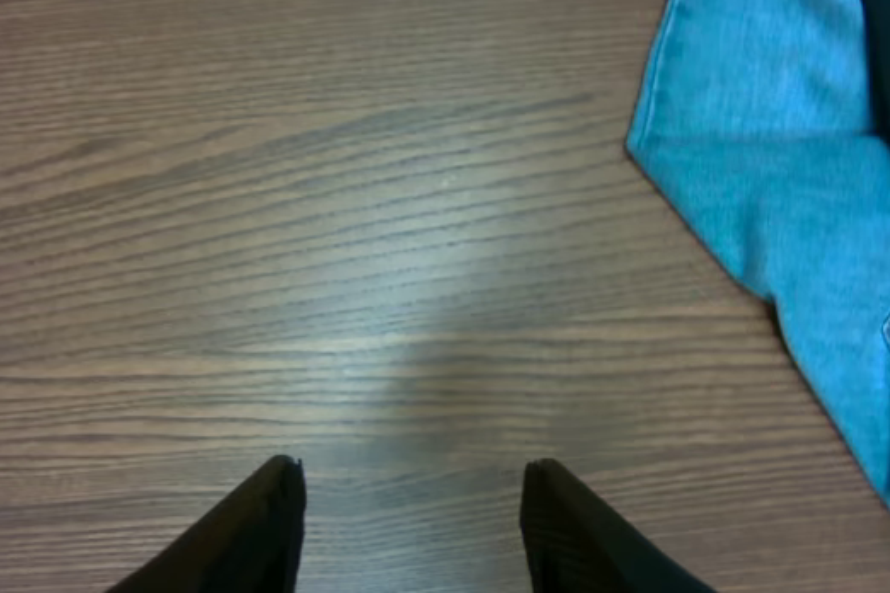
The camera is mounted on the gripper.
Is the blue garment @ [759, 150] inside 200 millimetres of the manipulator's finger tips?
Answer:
no
